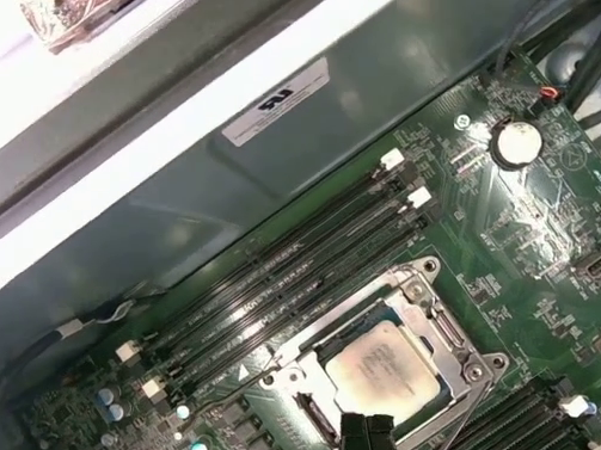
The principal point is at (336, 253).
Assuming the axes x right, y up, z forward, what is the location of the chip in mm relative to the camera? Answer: 21, -52, 216
